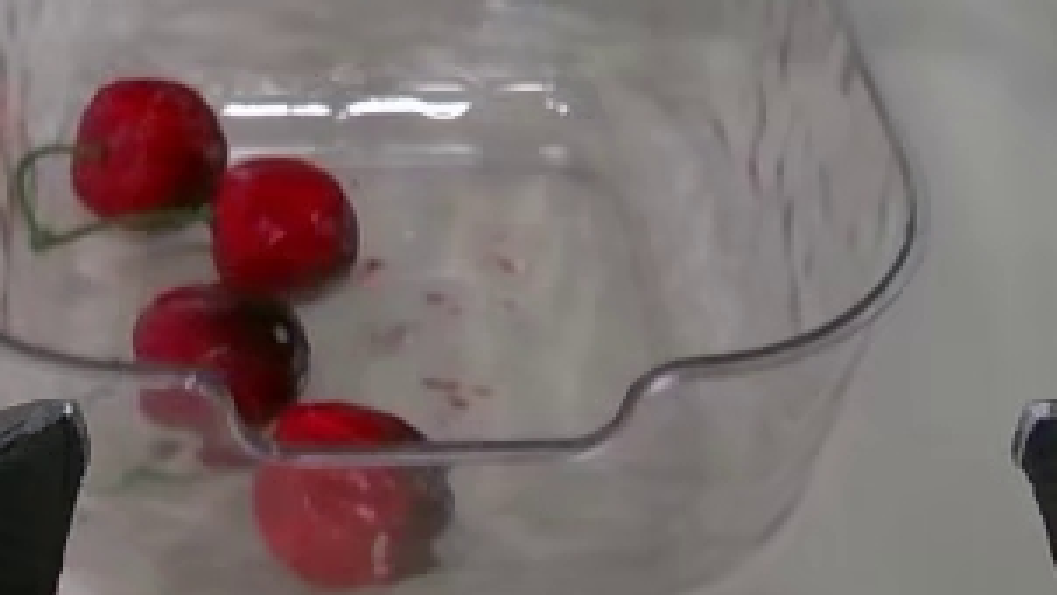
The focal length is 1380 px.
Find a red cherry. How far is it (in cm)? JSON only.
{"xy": [281, 229], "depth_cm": 26.8}
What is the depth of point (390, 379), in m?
0.266
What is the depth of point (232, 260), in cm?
26.9
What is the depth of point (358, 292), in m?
0.282
